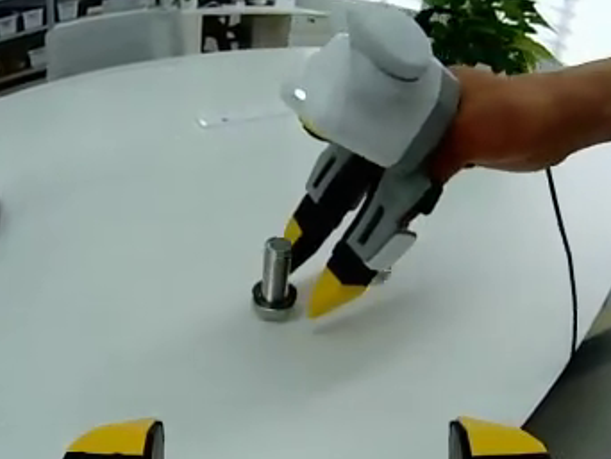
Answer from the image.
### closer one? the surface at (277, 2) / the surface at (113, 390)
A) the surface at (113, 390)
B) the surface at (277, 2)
A

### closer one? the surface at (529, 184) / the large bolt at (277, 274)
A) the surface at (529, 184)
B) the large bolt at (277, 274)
B

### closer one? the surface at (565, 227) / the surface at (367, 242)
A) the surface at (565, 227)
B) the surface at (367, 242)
B

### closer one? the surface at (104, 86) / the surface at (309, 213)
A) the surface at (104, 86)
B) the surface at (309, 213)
B

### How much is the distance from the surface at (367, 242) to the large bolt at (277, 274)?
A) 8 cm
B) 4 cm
A

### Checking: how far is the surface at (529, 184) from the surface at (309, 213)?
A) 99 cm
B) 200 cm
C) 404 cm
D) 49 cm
D

